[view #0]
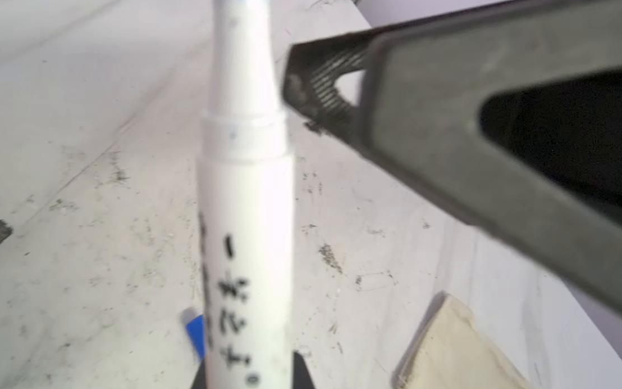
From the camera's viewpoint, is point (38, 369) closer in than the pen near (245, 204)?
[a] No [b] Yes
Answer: a
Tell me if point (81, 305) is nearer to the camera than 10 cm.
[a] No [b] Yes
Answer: a
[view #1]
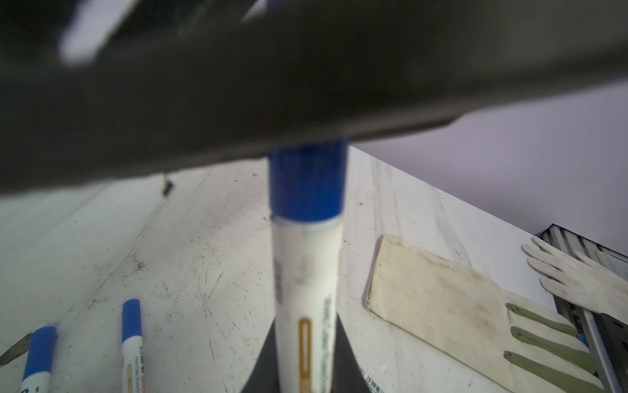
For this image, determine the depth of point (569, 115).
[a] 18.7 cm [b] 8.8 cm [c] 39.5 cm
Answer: c
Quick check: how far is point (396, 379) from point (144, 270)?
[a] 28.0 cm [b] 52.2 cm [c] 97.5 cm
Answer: a
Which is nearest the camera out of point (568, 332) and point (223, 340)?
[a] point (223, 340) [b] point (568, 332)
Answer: a
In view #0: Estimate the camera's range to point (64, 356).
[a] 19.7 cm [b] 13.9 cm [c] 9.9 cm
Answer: a
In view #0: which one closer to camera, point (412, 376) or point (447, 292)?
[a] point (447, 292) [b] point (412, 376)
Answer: b
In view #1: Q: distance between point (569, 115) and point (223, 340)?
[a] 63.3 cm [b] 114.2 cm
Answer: a
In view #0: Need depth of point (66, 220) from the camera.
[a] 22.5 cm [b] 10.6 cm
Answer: a
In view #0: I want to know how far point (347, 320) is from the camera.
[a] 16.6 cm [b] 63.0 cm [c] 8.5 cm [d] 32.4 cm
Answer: d
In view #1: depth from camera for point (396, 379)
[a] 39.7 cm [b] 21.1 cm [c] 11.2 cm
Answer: b
